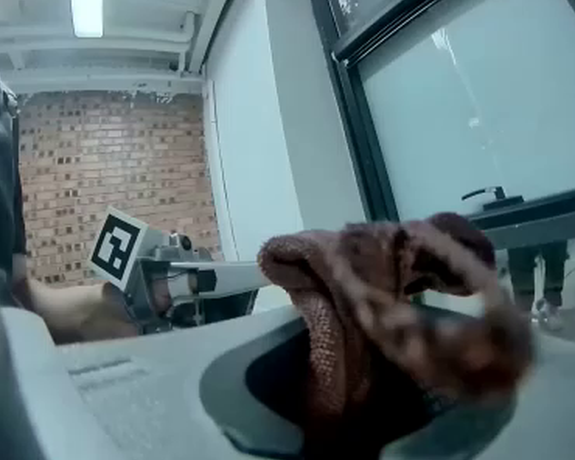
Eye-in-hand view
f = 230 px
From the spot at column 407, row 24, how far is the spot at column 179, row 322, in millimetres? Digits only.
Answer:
945
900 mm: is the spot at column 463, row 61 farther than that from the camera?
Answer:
Nope
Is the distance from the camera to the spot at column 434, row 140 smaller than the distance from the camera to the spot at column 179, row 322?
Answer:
Nope
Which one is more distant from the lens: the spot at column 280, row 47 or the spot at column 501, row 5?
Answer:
spot at column 280, row 47
